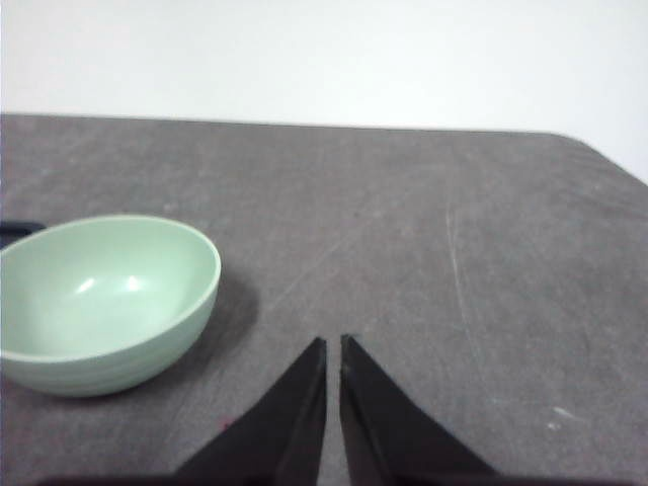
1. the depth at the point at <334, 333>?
0.315 m
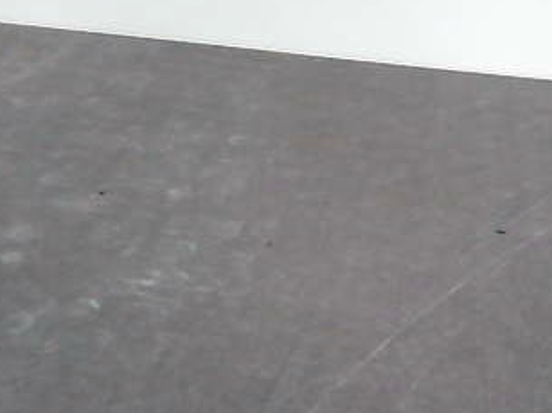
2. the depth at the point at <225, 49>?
0.720 m
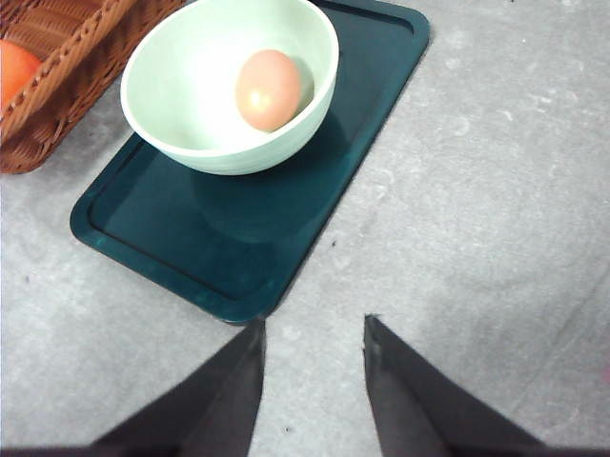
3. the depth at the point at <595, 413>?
0.207 m
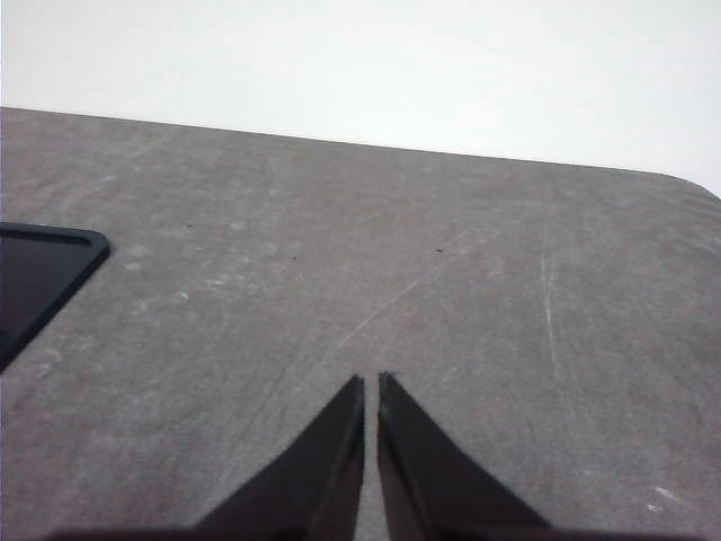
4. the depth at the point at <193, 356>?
0.313 m
